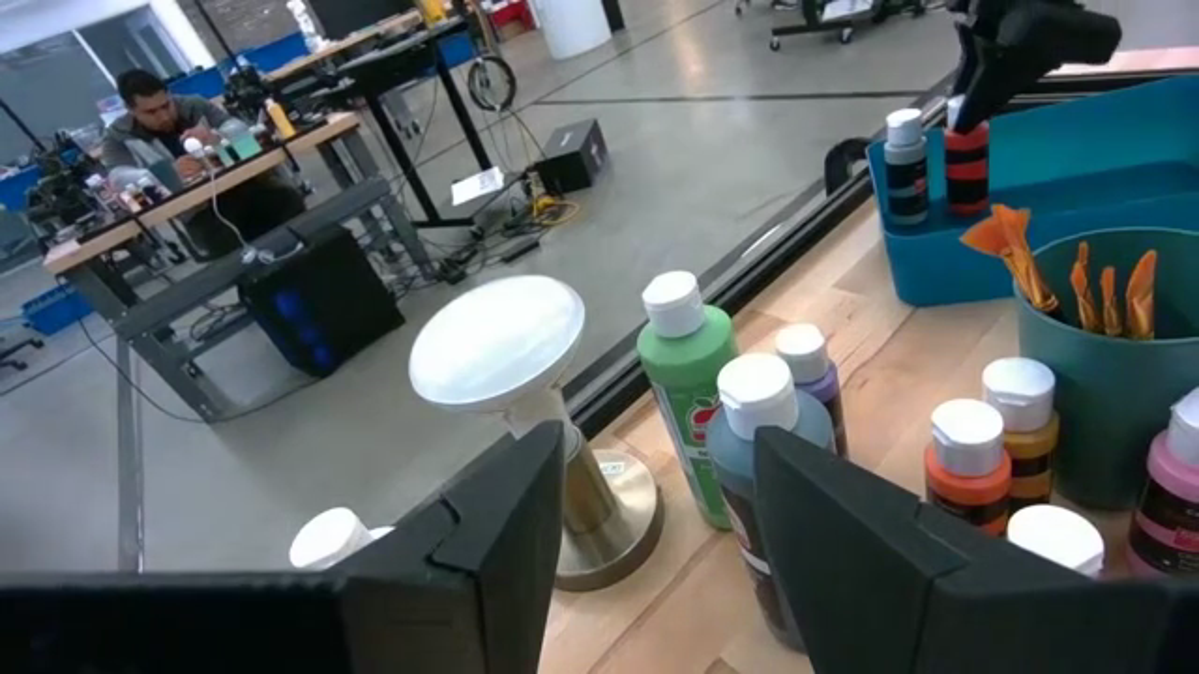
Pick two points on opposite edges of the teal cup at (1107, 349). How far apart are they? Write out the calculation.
True size ≈ 13.4 cm
Edge pixels: (1107, 231), (1107, 508)
Apparent size = 508 - 231 = 277 px
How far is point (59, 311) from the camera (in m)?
3.918
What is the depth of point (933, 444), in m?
0.264
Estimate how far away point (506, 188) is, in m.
3.318
